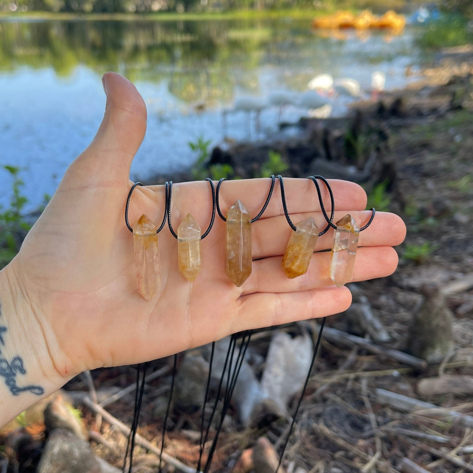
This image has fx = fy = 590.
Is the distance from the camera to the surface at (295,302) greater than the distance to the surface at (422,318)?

no

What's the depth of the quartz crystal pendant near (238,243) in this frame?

27 cm

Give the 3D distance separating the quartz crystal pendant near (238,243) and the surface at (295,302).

4 cm

